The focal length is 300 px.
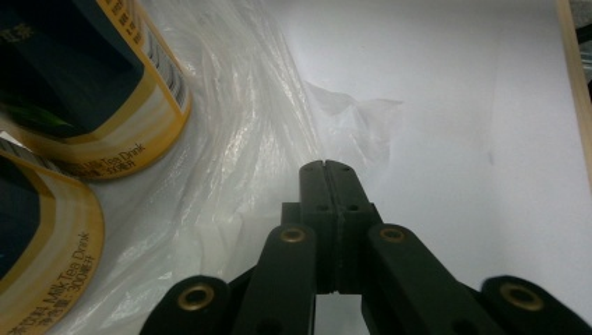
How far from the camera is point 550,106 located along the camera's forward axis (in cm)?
13.4

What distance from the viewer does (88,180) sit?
0.12m

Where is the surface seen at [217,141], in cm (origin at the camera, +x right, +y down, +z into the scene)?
(-3.3, -1.1, 12.5)

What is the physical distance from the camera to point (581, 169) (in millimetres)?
121

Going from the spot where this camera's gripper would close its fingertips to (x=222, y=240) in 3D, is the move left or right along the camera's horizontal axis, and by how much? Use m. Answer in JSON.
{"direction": "left", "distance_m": 0.036}

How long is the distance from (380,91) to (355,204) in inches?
3.04

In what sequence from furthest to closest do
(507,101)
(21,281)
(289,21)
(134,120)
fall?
(289,21), (507,101), (134,120), (21,281)

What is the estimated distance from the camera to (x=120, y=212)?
4.42 inches

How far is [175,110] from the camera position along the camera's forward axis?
115mm

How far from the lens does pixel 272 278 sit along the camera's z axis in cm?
5.8

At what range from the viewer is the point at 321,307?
86 millimetres

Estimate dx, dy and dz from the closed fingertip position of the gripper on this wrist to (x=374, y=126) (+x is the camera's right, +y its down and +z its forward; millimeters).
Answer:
(24, -25, 16)

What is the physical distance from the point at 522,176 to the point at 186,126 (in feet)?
0.45

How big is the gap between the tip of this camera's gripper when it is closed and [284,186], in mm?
15

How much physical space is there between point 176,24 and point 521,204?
17.5 centimetres

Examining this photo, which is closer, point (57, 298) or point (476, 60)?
point (57, 298)

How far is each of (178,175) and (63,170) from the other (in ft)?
0.12

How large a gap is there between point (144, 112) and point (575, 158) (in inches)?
6.60

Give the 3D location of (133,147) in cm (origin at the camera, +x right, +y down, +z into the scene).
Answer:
(-5.7, -0.7, 10.6)

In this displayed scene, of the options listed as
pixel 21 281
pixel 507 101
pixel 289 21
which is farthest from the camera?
pixel 289 21

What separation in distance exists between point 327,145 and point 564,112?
0.11m

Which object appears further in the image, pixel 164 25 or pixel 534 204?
pixel 164 25

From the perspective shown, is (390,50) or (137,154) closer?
(137,154)

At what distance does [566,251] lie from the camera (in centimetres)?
10.7

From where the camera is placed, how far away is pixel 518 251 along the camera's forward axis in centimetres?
10.6

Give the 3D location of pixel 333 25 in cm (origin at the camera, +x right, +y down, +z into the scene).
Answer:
(1.9, -7.4, 15.7)

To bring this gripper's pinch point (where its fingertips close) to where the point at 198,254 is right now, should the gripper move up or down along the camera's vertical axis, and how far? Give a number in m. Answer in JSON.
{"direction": "down", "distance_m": 0.023}
